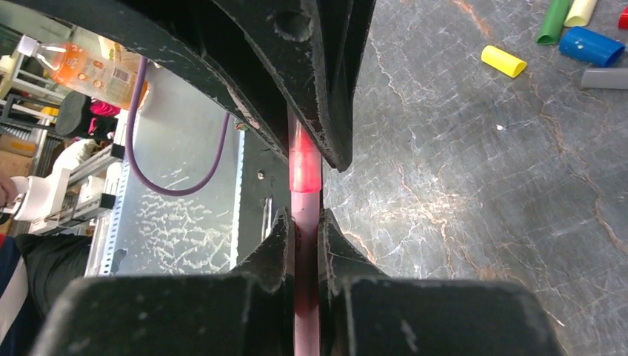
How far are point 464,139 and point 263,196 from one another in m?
0.22

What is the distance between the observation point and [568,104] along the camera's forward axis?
0.21m

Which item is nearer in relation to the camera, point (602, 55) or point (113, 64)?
point (602, 55)

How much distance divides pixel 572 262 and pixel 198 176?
425 millimetres

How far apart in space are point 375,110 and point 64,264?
2.621ft

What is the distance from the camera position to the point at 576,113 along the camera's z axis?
20.5 centimetres

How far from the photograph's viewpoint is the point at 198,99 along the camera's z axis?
528 mm

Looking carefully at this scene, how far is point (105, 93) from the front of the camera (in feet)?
2.00

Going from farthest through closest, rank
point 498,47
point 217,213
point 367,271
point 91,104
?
point 91,104 > point 217,213 > point 498,47 > point 367,271

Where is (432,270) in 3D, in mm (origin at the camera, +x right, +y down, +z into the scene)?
(89, 67, 236)

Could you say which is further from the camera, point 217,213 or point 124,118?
point 124,118

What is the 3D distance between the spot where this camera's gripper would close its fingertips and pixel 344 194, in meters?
0.16

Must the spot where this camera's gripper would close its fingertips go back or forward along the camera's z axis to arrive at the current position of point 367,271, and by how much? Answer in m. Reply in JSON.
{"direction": "back", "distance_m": 0.072}

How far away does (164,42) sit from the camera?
0.257 ft

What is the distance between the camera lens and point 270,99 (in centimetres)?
11.1

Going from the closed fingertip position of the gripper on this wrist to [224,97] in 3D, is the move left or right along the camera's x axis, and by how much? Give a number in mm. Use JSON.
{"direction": "left", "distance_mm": 27}

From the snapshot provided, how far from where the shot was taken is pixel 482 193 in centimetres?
22.8

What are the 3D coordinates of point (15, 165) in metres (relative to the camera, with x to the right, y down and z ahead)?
(-2.490, -0.112, 2.666)

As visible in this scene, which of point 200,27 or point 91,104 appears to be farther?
point 91,104

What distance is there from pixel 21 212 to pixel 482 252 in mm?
941

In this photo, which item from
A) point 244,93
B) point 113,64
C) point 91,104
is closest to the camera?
point 244,93

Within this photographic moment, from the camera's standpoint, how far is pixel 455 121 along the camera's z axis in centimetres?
25.4

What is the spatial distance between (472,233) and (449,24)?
0.600 ft

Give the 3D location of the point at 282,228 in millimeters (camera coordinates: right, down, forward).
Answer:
(-11, 18, 113)

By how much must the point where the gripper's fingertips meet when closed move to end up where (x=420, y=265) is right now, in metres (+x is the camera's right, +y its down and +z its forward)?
(0.083, 0.049, 0.093)

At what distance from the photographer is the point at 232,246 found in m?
0.38

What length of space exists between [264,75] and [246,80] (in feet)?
0.03
